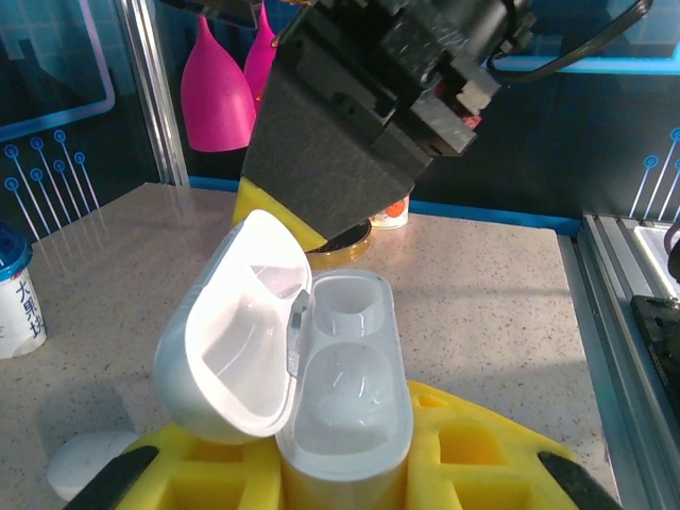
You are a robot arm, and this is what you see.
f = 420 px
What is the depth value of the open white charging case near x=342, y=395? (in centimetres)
6.4 centimetres
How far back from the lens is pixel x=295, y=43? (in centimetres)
11.7 centimetres
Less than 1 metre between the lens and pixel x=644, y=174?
yep
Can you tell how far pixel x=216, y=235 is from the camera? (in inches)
23.1 inches
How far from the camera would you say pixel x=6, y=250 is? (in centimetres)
36.3 centimetres
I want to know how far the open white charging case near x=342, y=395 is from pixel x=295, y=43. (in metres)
0.098 metres
